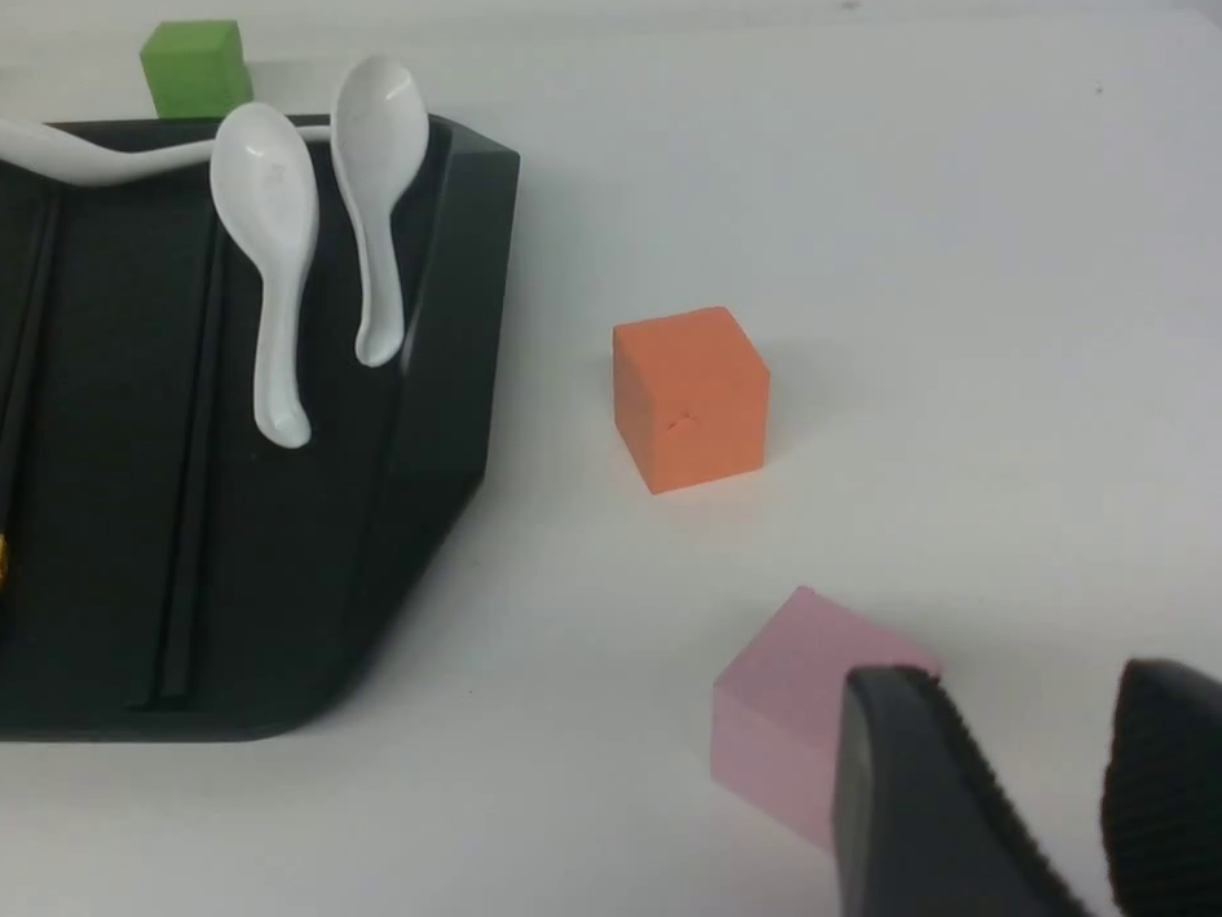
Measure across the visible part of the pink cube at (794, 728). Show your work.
Actual span ≈ 4.8 cm
Opposite edges: (747, 800), (867, 618)
Apparent span = √((867 − 747)² + (800 − 618)²) = 218 px
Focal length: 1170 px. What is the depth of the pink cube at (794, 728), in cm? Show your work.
Depth = focal length × actual span ÷ apparent span = 1170 × 4.8 ÷ 218 = 25.8 cm
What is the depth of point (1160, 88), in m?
0.52
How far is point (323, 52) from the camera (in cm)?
60.5
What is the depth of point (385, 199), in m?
0.40
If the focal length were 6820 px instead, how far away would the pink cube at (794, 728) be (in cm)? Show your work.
Depth = focal length × actual span ÷ apparent span = 6820 × 4.8 ÷ 218 = 150.2 cm
